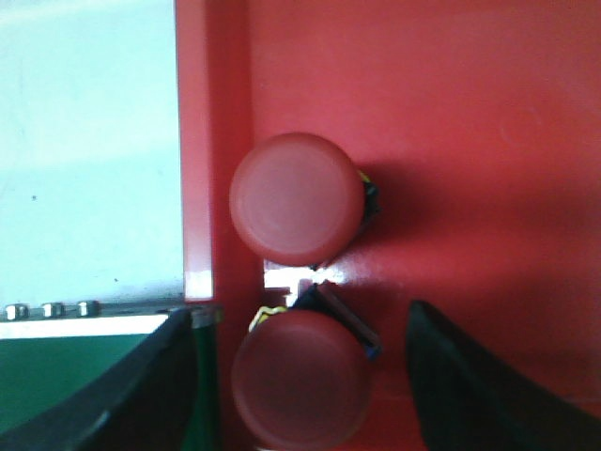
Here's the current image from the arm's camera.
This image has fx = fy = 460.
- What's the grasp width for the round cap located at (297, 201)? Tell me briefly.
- Approximately 3.9 centimetres.
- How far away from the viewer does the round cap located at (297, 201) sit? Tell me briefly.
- That's 13.1 centimetres.
